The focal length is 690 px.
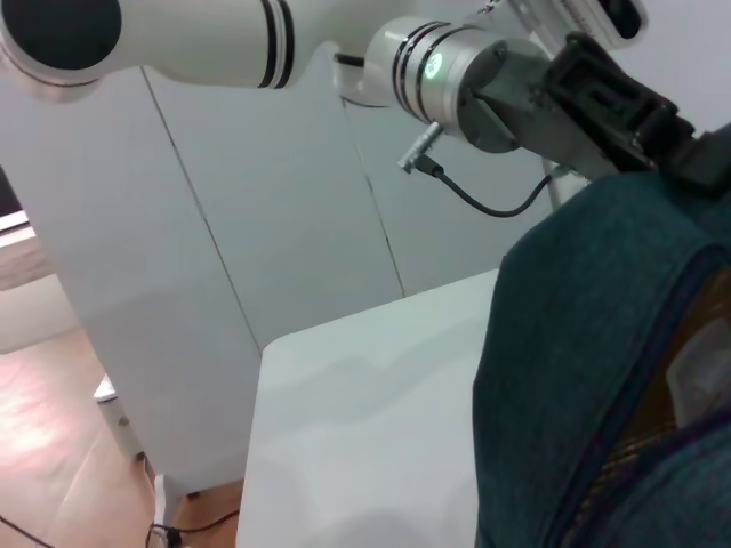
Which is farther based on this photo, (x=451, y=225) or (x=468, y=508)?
(x=451, y=225)

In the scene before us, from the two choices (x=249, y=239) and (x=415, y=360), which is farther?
(x=249, y=239)

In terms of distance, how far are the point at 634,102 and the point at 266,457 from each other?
378 millimetres

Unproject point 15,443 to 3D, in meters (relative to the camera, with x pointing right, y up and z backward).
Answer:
(-1.146, -0.532, -2.238)

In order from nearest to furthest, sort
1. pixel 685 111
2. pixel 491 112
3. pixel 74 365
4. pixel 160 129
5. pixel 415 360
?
pixel 491 112 → pixel 415 360 → pixel 685 111 → pixel 160 129 → pixel 74 365

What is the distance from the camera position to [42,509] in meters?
1.836

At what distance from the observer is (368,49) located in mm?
472

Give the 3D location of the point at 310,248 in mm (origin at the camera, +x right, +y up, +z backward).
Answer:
(-141, 66, -1540)

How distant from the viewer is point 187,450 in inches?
66.72

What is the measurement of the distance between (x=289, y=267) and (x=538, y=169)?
22.92 inches

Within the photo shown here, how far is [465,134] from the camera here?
0.395 metres

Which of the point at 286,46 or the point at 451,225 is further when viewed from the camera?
the point at 451,225

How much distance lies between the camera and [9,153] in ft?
4.643

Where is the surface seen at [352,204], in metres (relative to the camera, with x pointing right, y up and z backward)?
(-0.046, 0.160, -1.512)

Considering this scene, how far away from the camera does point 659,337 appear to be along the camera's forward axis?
20.1 centimetres

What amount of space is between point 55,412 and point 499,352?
245.1 cm

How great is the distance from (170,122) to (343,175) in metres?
0.369

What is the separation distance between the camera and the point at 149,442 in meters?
1.683

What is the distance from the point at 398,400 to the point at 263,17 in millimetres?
305

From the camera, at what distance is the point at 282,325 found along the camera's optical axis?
62.89 inches

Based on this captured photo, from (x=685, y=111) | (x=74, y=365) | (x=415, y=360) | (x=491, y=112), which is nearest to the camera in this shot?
(x=491, y=112)

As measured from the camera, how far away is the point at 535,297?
0.236m

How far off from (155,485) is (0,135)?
868mm
